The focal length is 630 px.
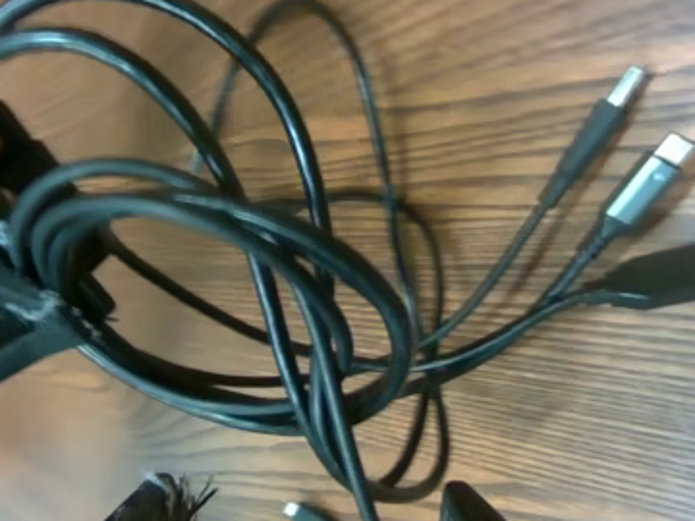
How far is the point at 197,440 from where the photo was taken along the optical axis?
1.347 feet

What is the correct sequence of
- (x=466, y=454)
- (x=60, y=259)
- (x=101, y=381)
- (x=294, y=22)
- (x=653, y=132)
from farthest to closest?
(x=101, y=381)
(x=294, y=22)
(x=466, y=454)
(x=653, y=132)
(x=60, y=259)

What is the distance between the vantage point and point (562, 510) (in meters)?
0.243

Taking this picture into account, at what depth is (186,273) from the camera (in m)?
0.393

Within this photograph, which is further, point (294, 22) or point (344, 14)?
point (294, 22)

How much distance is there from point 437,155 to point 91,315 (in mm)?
156

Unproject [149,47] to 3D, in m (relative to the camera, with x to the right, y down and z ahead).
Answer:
(-0.122, -0.132, 0.385)

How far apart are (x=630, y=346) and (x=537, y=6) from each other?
4.83 inches

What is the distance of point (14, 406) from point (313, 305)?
0.637 meters

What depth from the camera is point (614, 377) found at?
22.4cm

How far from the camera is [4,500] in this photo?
72.1 cm

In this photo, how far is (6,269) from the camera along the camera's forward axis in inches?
5.93

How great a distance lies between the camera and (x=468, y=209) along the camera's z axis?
0.254m

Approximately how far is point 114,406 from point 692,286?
0.425 meters

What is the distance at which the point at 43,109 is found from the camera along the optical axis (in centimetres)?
49.9

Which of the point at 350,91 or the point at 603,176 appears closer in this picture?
the point at 603,176

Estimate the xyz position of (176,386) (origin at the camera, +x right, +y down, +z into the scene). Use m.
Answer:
(-0.046, 0.034, 0.167)

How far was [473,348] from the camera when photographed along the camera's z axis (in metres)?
0.251

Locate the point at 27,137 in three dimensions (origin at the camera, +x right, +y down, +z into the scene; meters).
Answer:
(-0.114, -0.044, 0.220)

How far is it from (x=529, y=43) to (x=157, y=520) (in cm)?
20.8

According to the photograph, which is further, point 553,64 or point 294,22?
point 294,22

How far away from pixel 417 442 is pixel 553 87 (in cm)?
16.2

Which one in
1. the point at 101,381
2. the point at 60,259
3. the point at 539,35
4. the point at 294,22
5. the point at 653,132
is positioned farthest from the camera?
the point at 101,381
